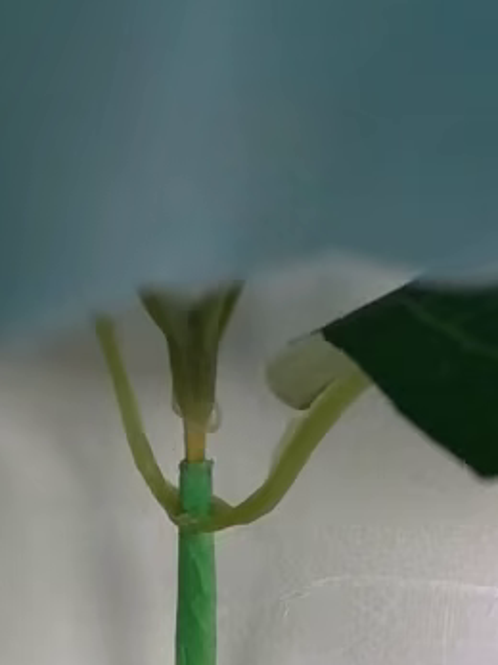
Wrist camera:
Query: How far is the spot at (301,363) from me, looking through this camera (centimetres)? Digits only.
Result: 9
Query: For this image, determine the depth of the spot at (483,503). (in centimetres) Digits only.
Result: 9
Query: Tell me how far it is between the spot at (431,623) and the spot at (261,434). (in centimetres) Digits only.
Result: 3
